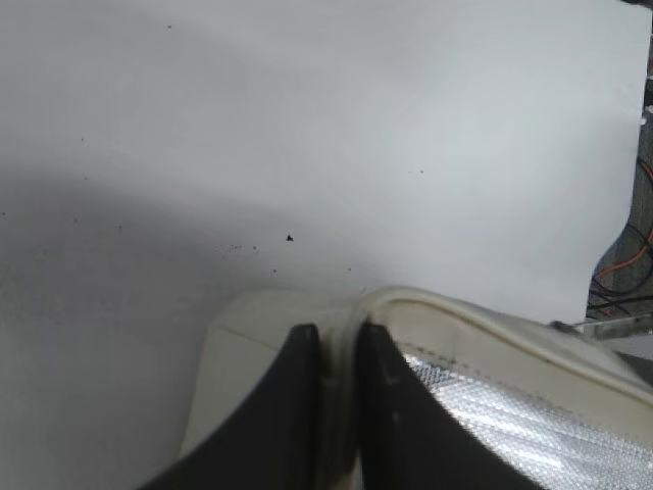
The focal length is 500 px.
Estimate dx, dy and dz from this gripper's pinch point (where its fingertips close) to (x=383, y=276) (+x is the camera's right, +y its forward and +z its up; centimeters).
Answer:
(2.9, 16.5, 0.8)

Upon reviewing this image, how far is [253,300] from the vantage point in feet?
0.839

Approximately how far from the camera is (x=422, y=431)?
76mm

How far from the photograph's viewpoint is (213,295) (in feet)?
0.841

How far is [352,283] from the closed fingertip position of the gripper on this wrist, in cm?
15.9

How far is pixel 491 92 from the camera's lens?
0.324 metres

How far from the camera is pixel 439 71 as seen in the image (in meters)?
0.314

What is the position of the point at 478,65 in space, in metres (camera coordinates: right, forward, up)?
(0.097, 0.323, 0.104)

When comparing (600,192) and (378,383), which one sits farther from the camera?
(600,192)

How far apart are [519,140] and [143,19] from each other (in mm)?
234

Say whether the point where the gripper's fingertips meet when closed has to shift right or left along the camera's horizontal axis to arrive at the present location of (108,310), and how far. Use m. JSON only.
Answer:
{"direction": "left", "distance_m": 0.107}

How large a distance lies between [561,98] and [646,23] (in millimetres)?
105

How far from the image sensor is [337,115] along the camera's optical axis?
290 mm

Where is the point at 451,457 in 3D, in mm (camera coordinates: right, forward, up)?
(17, 69, -31)

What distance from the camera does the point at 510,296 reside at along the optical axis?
1.006 ft

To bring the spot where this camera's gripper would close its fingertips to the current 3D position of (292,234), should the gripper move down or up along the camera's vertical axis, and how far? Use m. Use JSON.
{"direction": "up", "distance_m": 0.032}

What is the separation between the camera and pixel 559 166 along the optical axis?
13.02 inches

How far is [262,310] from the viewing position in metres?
0.246

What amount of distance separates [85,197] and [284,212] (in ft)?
0.323

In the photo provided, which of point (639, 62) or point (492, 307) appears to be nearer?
point (492, 307)

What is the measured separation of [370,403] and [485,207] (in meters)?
0.243

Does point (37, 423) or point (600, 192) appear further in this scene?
point (600, 192)

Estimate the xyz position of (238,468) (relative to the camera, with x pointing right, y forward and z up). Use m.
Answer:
(-0.011, 0.066, -0.031)

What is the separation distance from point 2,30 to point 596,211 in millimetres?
358

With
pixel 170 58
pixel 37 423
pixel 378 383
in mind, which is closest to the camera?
pixel 378 383

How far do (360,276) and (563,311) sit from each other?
13.6 cm

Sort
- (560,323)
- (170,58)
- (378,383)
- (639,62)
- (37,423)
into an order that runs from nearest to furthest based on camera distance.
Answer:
(378,383) < (37,423) < (170,58) < (560,323) < (639,62)
